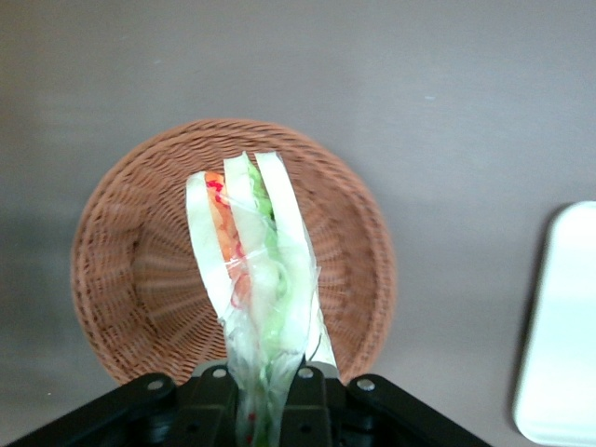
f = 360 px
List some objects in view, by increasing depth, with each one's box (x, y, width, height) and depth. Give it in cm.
1. brown wicker basket: [72, 119, 324, 265], 37.2 cm
2. white rectangular object: [513, 202, 83, 245], 39.2 cm

